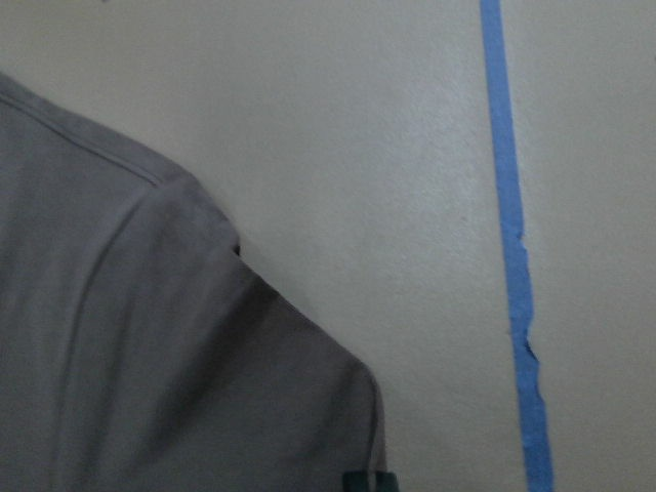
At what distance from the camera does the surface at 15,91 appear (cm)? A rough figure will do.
About 26 centimeters
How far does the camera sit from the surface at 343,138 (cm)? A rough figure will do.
About 23 centimeters
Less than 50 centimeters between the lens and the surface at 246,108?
Yes
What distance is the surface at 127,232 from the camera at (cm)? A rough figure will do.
About 22 centimeters
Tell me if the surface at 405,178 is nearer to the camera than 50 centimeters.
Yes
